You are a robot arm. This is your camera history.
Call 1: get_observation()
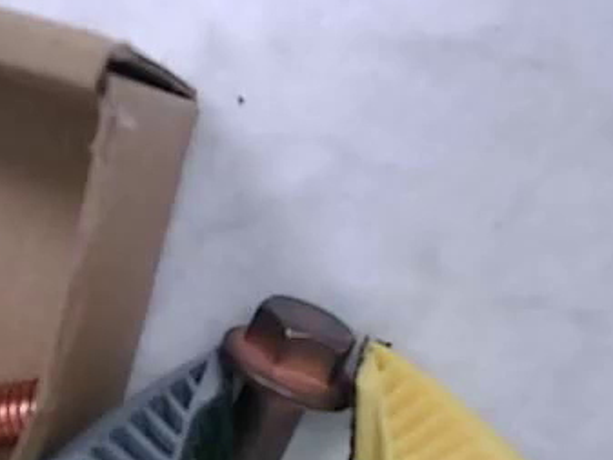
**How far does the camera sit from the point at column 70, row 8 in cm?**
14.2 centimeters

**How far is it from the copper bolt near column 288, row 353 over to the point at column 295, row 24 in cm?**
5.5 centimeters

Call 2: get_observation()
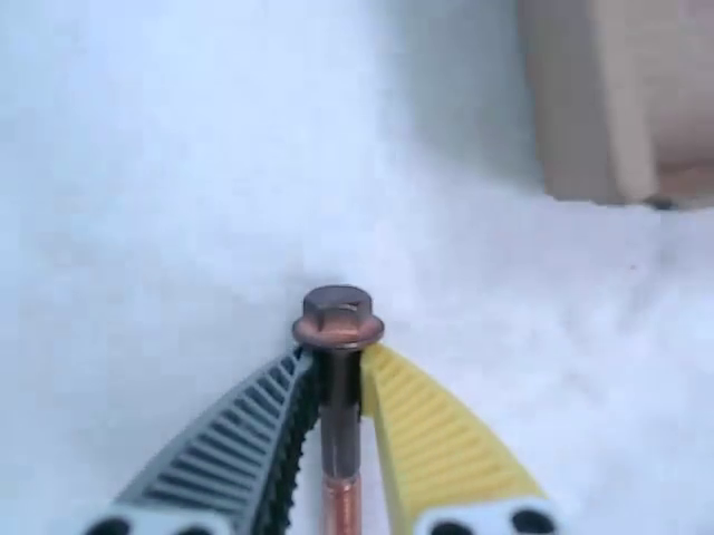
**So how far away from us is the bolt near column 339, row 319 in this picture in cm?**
11.8 centimeters

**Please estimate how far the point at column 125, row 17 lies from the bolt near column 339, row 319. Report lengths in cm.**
10.5 centimeters

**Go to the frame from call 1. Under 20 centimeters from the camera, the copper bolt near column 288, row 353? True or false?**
True

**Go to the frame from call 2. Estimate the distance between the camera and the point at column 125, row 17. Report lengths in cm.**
14.2 centimeters

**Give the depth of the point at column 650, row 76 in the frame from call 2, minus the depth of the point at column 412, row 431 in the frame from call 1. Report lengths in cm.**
3.1 centimeters

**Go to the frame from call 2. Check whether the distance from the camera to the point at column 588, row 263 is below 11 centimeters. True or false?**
False

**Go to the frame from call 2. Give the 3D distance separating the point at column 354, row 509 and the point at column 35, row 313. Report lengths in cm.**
11.1 centimeters

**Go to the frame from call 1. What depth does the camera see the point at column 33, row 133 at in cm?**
14.4 centimeters

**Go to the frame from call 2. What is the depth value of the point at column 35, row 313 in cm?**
15.3 centimeters

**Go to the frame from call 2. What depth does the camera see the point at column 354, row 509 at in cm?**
13.6 centimeters

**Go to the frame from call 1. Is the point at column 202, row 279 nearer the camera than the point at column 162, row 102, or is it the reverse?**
The point at column 162, row 102

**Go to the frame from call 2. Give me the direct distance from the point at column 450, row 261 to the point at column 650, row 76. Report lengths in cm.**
7.2 centimeters

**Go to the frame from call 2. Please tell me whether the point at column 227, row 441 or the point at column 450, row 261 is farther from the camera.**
The point at column 450, row 261

